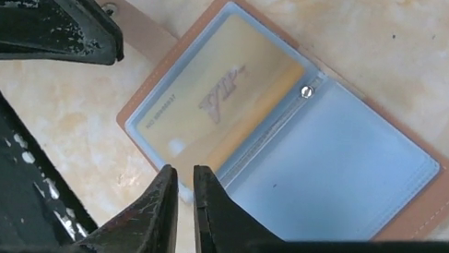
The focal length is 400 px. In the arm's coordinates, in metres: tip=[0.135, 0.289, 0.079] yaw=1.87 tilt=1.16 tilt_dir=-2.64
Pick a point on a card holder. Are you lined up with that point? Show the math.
Card holder: pixel (236, 109)
Spot straight below the gripper: (242, 185)
Error right in the image ≈ 0.001 m
Error up in the image ≈ 0.038 m
Image right, in the arm's axes = (cos(yaw), sin(yaw)) = (cos(1.87), sin(1.87)) = (-0.295, 0.956)
Image up, in the arm's axes = (-sin(yaw), cos(yaw)) = (-0.956, -0.295)
Move = error right * image right + error up * image up = 0.001 * (-0.295, 0.956) + 0.038 * (-0.956, -0.295) = (-0.037, -0.010) m
Goal = tip + move = (0.135, 0.289) + (-0.037, -0.010) = (0.098, 0.279) m
Distance to move = sqrt((-0.037)^2 + (-0.010)^2) = 0.038 m
Lined up (within 0.02 m)? 0.038 >= 0.02, so no
